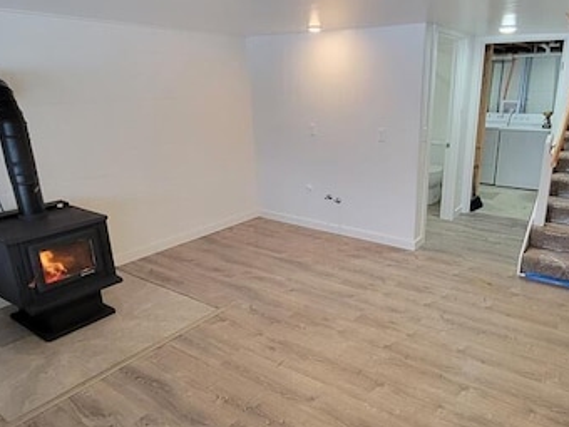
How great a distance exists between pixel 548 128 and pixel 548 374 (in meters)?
4.85

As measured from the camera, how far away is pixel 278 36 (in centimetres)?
452

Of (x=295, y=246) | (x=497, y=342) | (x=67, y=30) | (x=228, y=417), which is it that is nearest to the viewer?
(x=228, y=417)

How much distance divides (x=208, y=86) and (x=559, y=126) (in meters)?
3.57

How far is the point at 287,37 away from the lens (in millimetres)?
4454

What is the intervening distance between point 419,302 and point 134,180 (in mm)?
2630

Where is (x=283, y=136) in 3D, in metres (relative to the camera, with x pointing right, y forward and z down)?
(0.03, 4.80, -0.83)

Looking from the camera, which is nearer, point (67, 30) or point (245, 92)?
point (67, 30)

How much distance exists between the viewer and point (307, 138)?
15.1 feet

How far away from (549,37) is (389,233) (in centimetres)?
267

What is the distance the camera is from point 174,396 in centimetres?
229

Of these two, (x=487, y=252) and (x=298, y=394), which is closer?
(x=298, y=394)

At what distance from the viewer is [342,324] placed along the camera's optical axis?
286cm

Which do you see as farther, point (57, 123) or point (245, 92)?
point (245, 92)

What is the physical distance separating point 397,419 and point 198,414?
962 mm

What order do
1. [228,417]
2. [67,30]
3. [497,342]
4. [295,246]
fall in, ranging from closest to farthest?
[228,417]
[497,342]
[67,30]
[295,246]

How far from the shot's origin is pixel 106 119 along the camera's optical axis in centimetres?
375

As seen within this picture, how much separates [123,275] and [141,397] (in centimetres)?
166

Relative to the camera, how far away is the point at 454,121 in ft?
15.6

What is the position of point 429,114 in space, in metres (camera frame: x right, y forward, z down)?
(1.36, 3.93, -0.91)

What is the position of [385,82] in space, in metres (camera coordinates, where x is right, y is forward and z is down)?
(0.94, 3.91, -1.18)

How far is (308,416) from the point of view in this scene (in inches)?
81.4

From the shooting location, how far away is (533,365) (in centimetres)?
229
